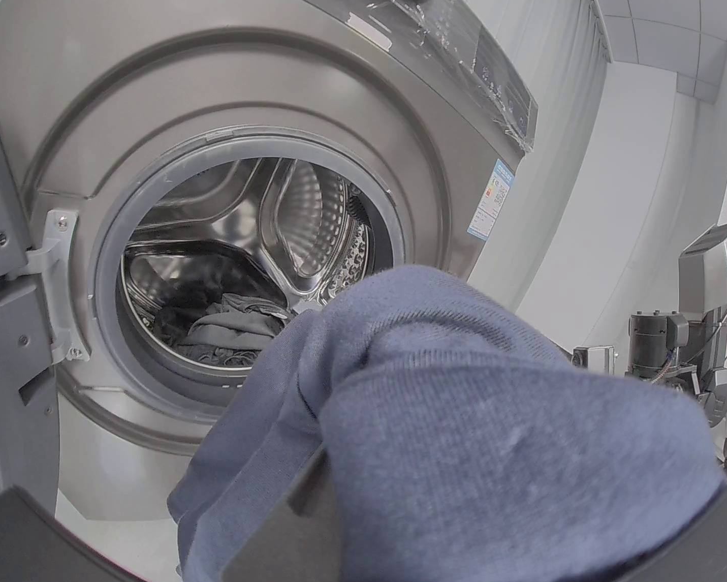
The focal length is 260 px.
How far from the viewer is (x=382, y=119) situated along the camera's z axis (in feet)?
0.68

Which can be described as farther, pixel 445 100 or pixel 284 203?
pixel 284 203

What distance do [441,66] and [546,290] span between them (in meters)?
2.56

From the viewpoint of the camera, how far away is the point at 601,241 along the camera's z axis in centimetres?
180.0

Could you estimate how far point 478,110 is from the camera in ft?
0.80

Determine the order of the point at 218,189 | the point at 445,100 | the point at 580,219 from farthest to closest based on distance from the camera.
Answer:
the point at 580,219
the point at 218,189
the point at 445,100

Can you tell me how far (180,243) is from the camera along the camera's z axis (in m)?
0.41

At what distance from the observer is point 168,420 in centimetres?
23.6

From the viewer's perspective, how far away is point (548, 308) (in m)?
2.14

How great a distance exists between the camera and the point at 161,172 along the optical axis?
143mm

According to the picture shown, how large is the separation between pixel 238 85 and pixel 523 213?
1785 millimetres

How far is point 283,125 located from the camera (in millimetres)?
173

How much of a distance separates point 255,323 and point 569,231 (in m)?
2.65

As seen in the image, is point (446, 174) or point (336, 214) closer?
point (446, 174)

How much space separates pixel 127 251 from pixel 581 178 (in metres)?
3.01

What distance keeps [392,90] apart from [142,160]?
0.20 metres

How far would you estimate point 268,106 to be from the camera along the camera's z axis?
16.1 centimetres

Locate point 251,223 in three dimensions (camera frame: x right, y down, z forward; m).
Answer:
(-0.209, -0.124, 0.459)

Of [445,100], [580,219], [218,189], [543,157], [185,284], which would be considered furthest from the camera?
[580,219]

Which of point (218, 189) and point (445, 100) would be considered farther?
point (218, 189)

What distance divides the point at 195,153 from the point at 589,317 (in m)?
2.78

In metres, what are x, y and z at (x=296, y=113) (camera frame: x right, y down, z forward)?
(-0.052, -0.135, 0.173)

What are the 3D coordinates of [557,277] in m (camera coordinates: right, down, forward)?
(1.779, -0.112, 2.081)
